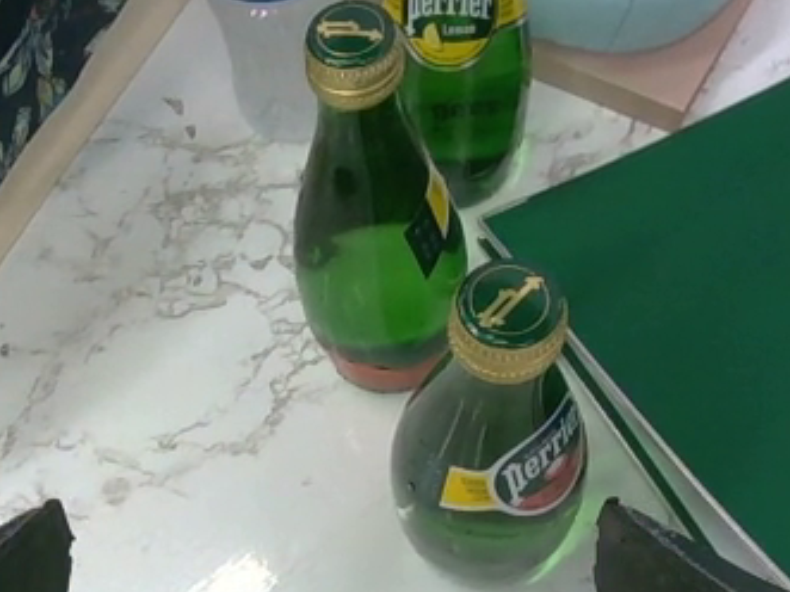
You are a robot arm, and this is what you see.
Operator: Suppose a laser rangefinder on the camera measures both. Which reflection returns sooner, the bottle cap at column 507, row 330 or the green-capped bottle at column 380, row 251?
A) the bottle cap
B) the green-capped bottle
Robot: A
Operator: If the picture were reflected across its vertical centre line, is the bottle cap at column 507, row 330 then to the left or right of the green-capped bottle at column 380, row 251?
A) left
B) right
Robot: A
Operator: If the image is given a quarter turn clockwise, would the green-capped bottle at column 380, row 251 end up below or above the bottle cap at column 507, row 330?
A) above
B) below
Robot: A
